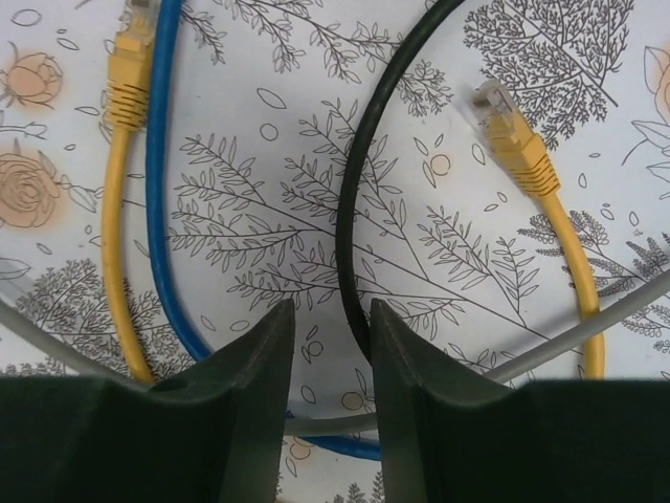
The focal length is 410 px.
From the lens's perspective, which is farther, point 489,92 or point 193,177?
point 193,177

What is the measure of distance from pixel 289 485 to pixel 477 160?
14.9cm

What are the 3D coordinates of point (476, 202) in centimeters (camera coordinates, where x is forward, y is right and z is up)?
(15.0, 5.2, 1.9)

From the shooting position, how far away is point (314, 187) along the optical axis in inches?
5.85

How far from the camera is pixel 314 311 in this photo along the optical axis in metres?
0.16

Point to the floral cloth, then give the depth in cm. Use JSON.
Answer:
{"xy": [314, 190], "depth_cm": 14.9}

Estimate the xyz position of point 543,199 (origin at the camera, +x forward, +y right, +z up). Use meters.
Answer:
(0.143, 0.073, 0.020)

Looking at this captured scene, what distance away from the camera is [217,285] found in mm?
155

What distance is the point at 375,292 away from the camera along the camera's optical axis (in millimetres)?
156

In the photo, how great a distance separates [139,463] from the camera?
3.8cm

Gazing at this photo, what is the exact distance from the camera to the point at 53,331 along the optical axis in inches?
6.20

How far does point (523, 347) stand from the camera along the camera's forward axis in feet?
0.52

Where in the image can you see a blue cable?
(158, 156)

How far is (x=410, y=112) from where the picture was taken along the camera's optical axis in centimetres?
14.4

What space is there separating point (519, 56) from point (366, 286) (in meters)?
0.10

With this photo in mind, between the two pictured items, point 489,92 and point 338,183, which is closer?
point 489,92

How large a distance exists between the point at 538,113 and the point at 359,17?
0.07 m

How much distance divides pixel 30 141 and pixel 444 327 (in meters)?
0.17
